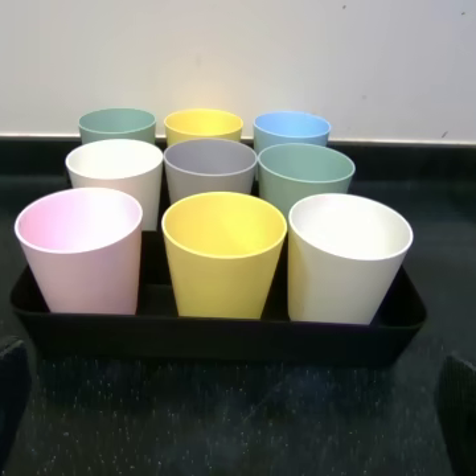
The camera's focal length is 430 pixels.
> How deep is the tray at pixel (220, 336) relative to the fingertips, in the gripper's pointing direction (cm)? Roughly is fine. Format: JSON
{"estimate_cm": 14}
